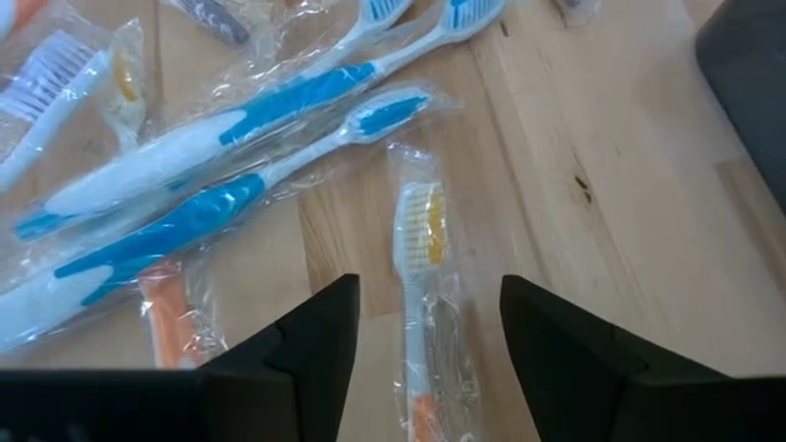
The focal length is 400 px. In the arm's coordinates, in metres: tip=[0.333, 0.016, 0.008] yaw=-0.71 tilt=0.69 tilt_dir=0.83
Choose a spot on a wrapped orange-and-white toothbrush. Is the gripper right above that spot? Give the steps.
Wrapped orange-and-white toothbrush: pixel (420, 283)
Going straight down, the gripper lands at: (423, 301)
Offset right in the picture ≈ -0.001 m
Offset up in the picture ≈ 0.006 m
Picture right, in the arm's axes = (cos(yaw), sin(yaw)) = (cos(-0.71), sin(-0.71)) = (0.758, -0.652)
Picture up, in the arm's axes = (-sin(yaw), cos(yaw)) = (0.652, 0.758)
Move = offset right · picture right + offset up · picture up = -0.001 · (0.758, -0.652) + 0.006 · (0.652, 0.758) = (0.003, 0.005) m
Target = tip + move = (0.333, 0.016) + (0.003, 0.005) = (0.336, 0.021) m
Length of the move = √(0.003² + 0.005²) = 0.006 m
Lined up (within 0.02 m)? 0.006 < 0.02, so yes
